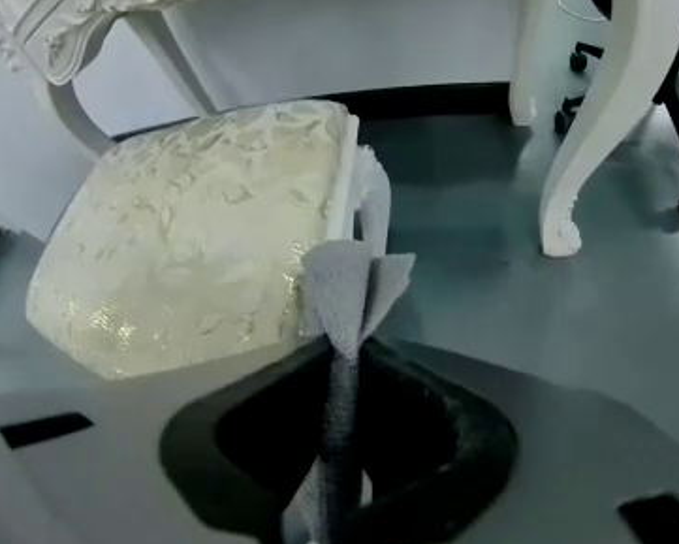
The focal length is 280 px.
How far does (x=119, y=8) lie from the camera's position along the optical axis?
0.625 ft

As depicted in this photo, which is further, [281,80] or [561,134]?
[281,80]

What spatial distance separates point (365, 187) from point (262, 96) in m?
0.743

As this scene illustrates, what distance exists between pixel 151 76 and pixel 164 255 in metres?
1.021

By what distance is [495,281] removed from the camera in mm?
521

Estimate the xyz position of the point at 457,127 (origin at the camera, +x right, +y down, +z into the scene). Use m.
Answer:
(0.331, -0.387, 0.671)

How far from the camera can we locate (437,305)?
0.545 metres

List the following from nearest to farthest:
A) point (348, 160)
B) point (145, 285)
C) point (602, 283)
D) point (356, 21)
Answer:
1. point (145, 285)
2. point (348, 160)
3. point (602, 283)
4. point (356, 21)

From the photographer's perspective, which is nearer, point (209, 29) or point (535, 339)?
point (535, 339)

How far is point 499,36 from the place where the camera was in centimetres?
45.4

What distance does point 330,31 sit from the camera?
1.753 ft

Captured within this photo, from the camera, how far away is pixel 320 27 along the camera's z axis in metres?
0.529

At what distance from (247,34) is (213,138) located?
64.0cm

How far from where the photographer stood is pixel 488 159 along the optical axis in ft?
2.006

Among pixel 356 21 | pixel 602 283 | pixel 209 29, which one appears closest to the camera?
pixel 602 283

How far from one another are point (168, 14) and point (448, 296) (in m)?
1.028

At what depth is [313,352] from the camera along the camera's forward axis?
0.105 meters

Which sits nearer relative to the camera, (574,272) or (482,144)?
(574,272)

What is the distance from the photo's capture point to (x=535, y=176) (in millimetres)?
558

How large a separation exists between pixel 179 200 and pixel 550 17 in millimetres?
696

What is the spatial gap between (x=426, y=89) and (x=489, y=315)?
59.1 centimetres

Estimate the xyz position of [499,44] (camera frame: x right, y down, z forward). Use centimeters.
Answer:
(38.9, -52.1, 47.1)

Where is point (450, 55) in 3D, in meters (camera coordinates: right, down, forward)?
(0.280, -0.523, 0.536)
